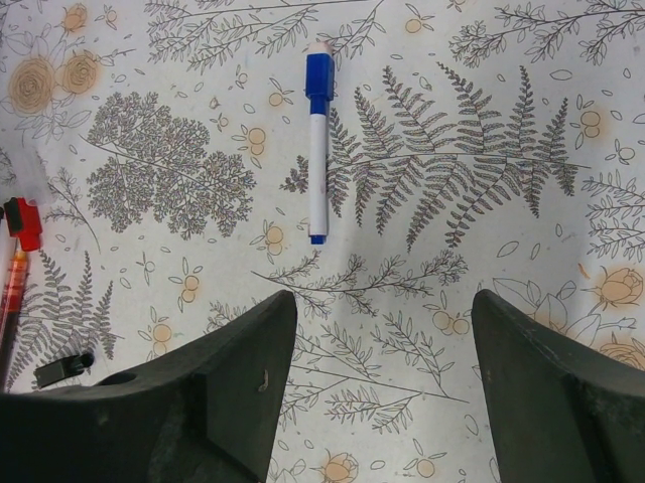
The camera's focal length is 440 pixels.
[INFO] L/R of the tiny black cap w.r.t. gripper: left
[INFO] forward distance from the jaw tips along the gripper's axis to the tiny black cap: 1.2 inches
